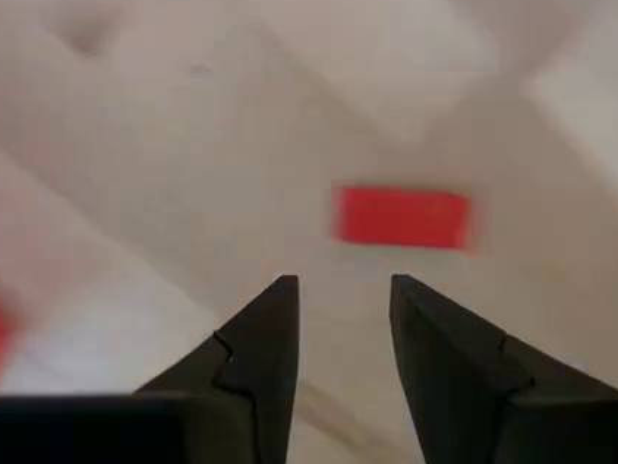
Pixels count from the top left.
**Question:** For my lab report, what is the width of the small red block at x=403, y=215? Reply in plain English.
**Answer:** roughly 2.2 centimetres

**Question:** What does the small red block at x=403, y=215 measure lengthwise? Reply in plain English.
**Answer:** 5.1 centimetres end to end.

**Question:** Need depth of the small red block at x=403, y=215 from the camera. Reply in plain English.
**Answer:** Depth: 17.6 centimetres.

